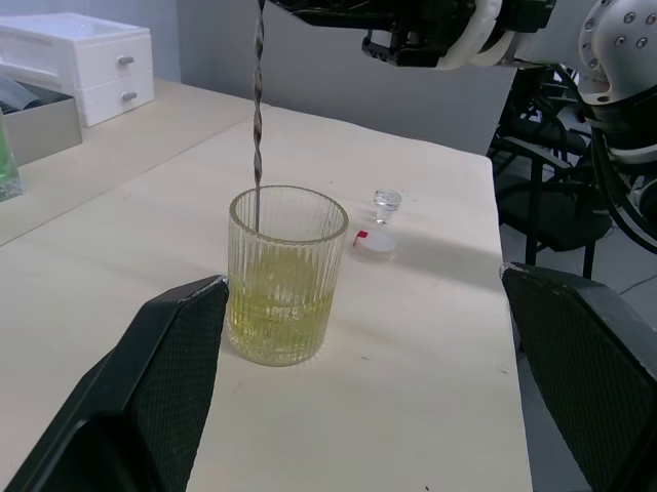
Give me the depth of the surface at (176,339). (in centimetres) 6.9 cm
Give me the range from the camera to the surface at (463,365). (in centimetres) 29.0 cm
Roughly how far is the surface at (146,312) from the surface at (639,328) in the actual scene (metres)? 0.086 m
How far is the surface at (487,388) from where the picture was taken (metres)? 0.275 m
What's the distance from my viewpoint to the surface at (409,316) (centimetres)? 32.5 cm
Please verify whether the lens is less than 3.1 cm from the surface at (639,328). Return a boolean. False
